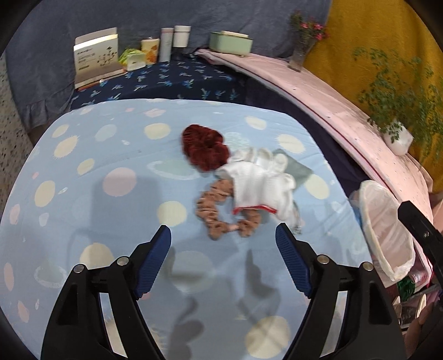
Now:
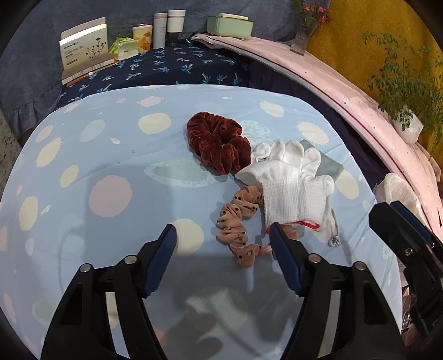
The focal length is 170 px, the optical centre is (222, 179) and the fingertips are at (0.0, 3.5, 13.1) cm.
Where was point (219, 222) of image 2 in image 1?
[198, 203]
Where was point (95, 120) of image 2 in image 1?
[108, 124]
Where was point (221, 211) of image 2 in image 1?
[200, 196]
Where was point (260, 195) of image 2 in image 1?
[232, 186]
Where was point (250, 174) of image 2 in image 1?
[225, 170]
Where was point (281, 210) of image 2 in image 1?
[246, 197]
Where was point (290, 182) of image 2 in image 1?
[255, 178]
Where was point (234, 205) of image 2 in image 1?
[210, 192]
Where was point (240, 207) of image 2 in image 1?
[214, 193]
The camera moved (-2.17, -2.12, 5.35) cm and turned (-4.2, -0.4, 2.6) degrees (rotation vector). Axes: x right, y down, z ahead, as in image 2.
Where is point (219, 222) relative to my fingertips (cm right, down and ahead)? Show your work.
Same point in image 1: (198, 203)
Lens distortion: small
Without the rotation = (198, 203) rotated by (4.2, 0.4, -2.6) degrees = (200, 191)
Disparity in y = 191 - 222 = -31 px
Pixels from centre = 191 - 179 = 12 px
Depth = (focal length * move down - pixels from centre * move ahead) / disparity = (170 * (-2.12) - 12 * 5.35) / (-31) = (-360.4 - 64.2) / (-31) = -424.6 / (-31) = 13.7 cm
Right of the camera = (x - centre x) * depth / focal length = (219 - 222) * 13.7 / 170 = -0.2 cm
Down from the camera = (y - centre y) * depth / focal length = (222 - 179) * 13.7 / 170 = 3.5 cm
Offset = (right, down, depth) - fingertips = (-0.2, 3.5, 13.7) - (0.0, 3.5, 13.1) = (-0.2, 0.0, 0.6) cm
Would the fingertips close on that exact spot? maybe
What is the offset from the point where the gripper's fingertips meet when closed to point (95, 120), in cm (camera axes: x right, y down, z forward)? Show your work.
Same point in image 1: (108, 124)
Lens distortion: too large to triangulate
Depth ≈ 20.4 cm
Right of the camera ≈ -20.2 cm
Down from the camera ≈ -9.5 cm
Offset = (right, down, depth) - fingertips = (-20.2, -9.5, 20.4) - (0.0, 3.5, 13.1) = (-20.2, -13.0, 7.3) cm
Would the fingertips close on that exact spot? no
